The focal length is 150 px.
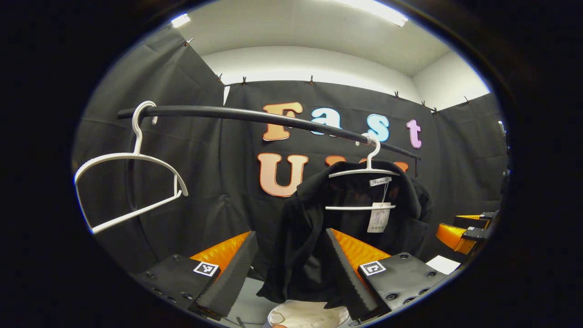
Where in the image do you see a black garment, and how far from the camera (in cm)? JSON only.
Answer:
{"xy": [309, 237], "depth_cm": 28.1}

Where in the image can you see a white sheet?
(444, 264)

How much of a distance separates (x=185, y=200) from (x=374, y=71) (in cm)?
186.1

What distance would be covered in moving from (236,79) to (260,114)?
1.247 m

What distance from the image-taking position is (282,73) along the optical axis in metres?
1.048

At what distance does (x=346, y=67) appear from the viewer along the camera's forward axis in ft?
3.195

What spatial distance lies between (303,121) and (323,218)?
252 mm

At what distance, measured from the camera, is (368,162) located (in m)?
0.289

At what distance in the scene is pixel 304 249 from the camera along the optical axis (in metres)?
0.277

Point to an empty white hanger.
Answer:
(128, 182)

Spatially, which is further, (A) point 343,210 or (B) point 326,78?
(B) point 326,78

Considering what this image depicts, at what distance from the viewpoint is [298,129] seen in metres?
0.936

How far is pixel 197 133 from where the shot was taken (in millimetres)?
708

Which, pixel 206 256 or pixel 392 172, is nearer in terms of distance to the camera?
pixel 206 256

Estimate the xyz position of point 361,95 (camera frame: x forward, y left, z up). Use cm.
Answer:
(93.0, -55.3, 63.5)

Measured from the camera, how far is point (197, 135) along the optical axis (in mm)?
703

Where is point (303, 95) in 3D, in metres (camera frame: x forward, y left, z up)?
(0.986, -0.088, 0.605)

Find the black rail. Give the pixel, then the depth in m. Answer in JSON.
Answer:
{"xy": [254, 115], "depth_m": 0.194}

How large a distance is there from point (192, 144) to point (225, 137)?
0.935 feet

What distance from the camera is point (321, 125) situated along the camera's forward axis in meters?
0.237

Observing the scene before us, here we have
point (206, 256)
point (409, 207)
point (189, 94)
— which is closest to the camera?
point (206, 256)
